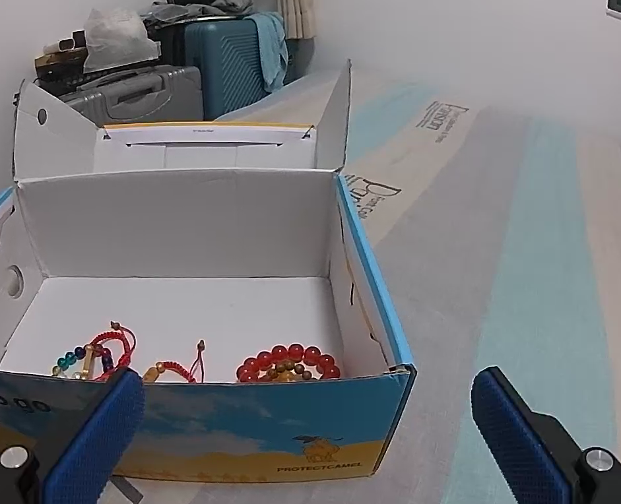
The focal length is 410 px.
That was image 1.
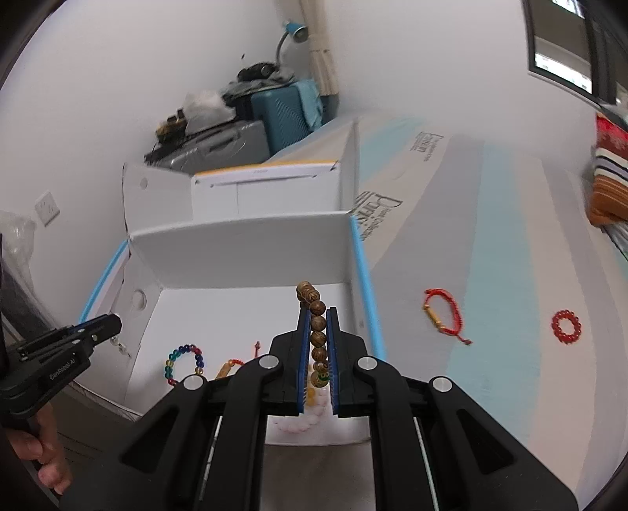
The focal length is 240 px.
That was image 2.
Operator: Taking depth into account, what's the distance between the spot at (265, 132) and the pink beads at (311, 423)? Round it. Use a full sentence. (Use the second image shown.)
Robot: The straight-line distance between the spot at (265, 132) and the pink beads at (311, 423) is 39 inches.
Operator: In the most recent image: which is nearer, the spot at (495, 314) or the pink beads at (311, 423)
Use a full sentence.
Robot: Comparing the spot at (495, 314) with the pink beads at (311, 423), the nearer to the camera is the pink beads at (311, 423).
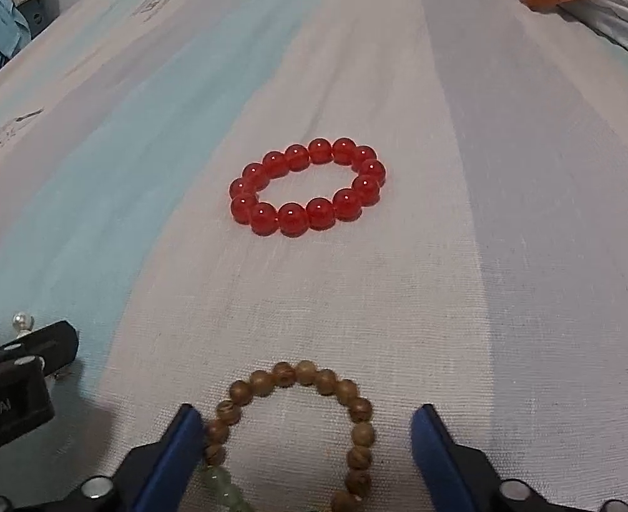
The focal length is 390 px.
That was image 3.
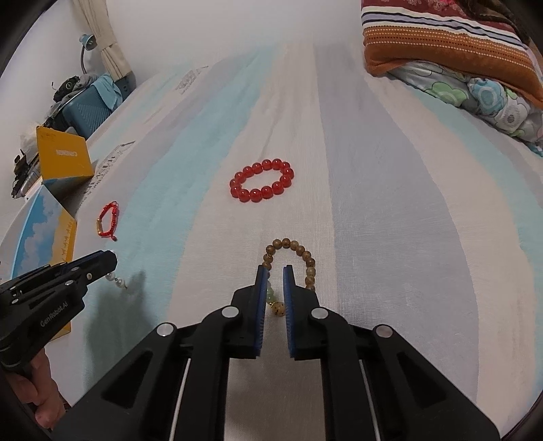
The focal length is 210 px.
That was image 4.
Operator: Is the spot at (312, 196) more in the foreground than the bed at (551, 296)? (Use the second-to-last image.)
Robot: nope
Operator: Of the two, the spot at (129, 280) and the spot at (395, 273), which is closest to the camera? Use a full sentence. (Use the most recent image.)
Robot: Comparing the spot at (129, 280) with the spot at (395, 273), the nearer to the camera is the spot at (395, 273).
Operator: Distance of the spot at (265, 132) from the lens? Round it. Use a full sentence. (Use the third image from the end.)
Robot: Seen from the camera, the spot at (265, 132) lies at a depth of 35 inches.
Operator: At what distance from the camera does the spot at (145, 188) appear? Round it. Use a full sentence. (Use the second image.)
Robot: The distance between the lens and the spot at (145, 188) is 13 inches.
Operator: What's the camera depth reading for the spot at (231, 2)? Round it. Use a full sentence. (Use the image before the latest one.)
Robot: Looking through the camera, the spot at (231, 2) is about 21 inches away.
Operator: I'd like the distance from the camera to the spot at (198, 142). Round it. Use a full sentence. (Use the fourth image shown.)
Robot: The spot at (198, 142) sits 14 inches from the camera.
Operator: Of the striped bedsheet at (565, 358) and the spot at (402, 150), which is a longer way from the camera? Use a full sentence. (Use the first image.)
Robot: Ranking the striped bedsheet at (565, 358) and the spot at (402, 150) by depth, the farther comes out as the spot at (402, 150).
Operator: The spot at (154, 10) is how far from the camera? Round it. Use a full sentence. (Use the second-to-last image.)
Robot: Along the camera's viewing axis, the spot at (154, 10) is 24 inches out.
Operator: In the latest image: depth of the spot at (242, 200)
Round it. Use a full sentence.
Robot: The distance between the camera and the spot at (242, 200) comes out to 9 inches.
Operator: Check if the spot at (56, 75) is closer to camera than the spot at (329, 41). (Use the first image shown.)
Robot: yep
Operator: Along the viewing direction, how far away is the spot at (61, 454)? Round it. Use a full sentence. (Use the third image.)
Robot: The distance from the camera to the spot at (61, 454) is 5 inches.
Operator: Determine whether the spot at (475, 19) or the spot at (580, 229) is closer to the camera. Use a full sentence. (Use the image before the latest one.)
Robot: Between the spot at (475, 19) and the spot at (580, 229), the lens is nearest to the spot at (580, 229).
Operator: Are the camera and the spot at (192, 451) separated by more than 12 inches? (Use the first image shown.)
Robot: nope
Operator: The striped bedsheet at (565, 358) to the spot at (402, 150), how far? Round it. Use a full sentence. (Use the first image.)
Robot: The direct distance between the striped bedsheet at (565, 358) and the spot at (402, 150) works out to 23 inches.
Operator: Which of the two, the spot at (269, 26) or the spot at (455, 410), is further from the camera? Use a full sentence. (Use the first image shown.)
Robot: Checking the spot at (269, 26) against the spot at (455, 410), the farther from the camera turns out to be the spot at (269, 26).
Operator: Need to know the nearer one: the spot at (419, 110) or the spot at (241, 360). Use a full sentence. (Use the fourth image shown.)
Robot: Between the spot at (419, 110) and the spot at (241, 360), the one closer to the camera is the spot at (241, 360).
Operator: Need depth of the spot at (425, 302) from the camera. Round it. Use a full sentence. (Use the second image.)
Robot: The depth of the spot at (425, 302) is 12 inches.
